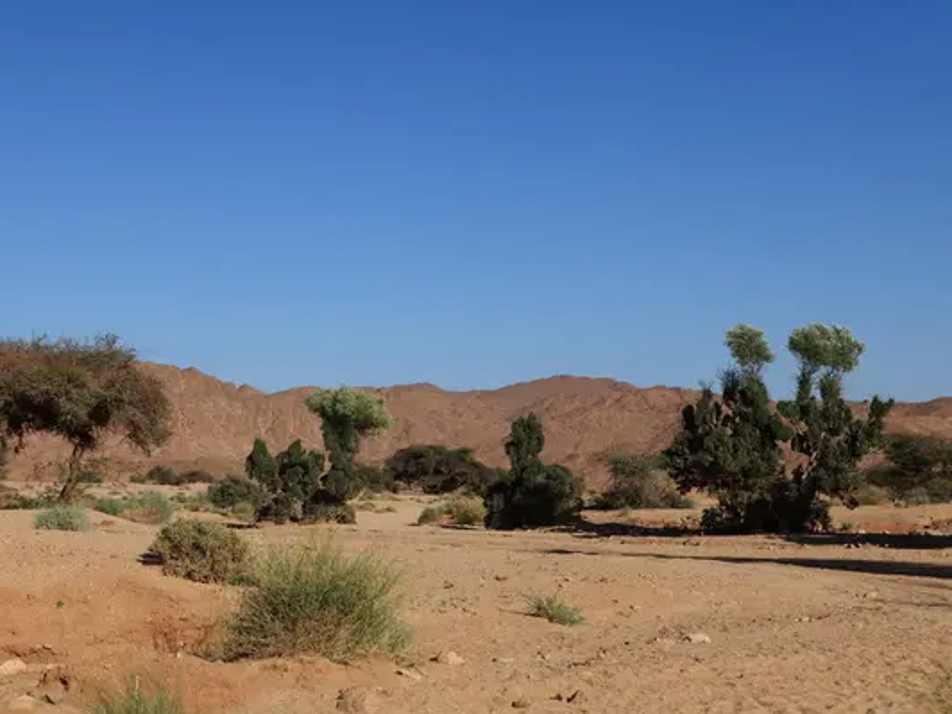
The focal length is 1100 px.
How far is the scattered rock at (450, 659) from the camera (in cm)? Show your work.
Opposite edges: (432, 658), (464, 658)
True size ≈ 30.2 cm
Size in the image = 464 - 432 = 32 px
Depth = focal length * true size / size in the image = 1100 * 30.2 / 32 = 1038.1 cm
